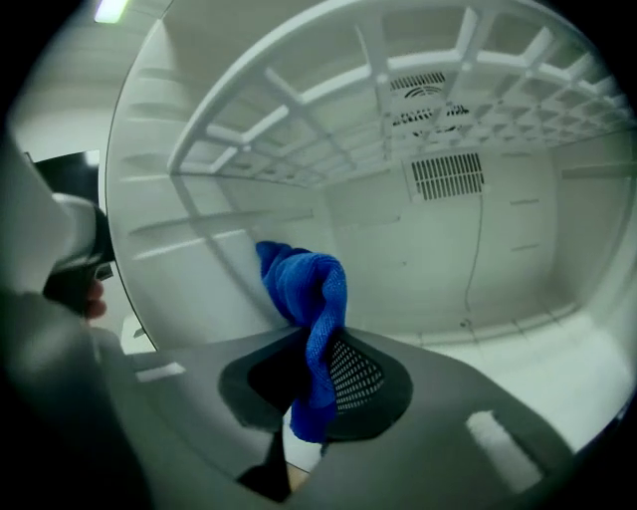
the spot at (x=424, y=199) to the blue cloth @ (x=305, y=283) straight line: 17.0 cm
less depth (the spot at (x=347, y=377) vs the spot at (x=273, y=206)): the spot at (x=347, y=377)
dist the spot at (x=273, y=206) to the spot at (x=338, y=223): 10.2 cm
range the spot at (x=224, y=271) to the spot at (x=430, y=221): 21.4 cm
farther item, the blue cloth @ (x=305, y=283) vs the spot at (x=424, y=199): the spot at (x=424, y=199)
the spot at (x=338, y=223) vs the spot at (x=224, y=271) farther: the spot at (x=338, y=223)
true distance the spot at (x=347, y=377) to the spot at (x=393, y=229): 16.7 cm
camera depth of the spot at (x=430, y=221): 15.9 cm
